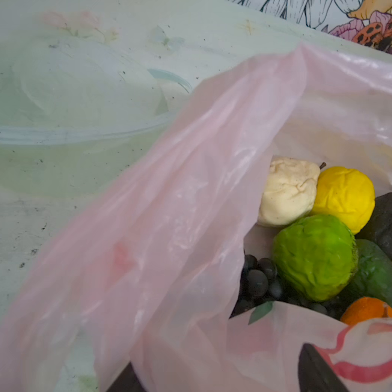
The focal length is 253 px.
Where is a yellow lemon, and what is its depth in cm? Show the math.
Pixel: (341, 199)
Opposite edges: (317, 184), (373, 210)
Span in the image = √((373 - 317)² + (210 - 184)²) = 62 px
Physical span ≈ 4.3 cm
Distance from the camera = focal length × physical span / span in the image = 253 × 4.3 / 62 = 17.5 cm
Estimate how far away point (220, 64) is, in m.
0.351
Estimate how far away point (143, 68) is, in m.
0.307
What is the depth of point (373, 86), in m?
0.117
